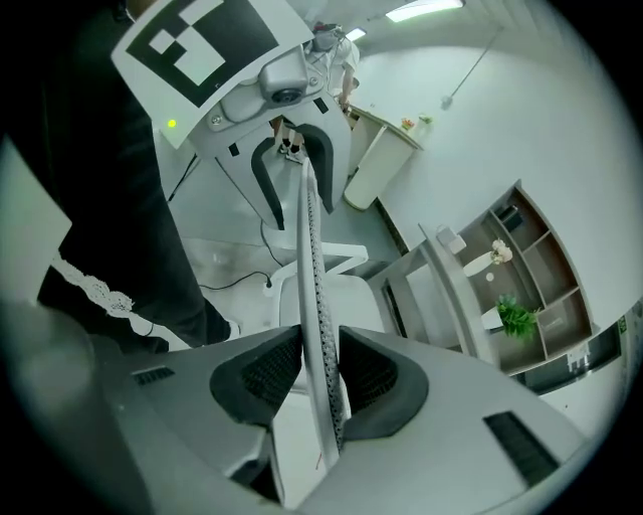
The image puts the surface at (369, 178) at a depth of 115.6 centimeters.
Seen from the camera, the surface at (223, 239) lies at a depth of 65.2 centimeters.
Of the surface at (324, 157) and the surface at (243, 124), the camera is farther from the surface at (324, 157).
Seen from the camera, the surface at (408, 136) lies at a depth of 78.2 centimeters.
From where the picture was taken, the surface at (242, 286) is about 81.9 centimeters away.
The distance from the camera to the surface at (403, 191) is 127.7 centimeters.
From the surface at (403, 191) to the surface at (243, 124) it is 154.6 centimeters.
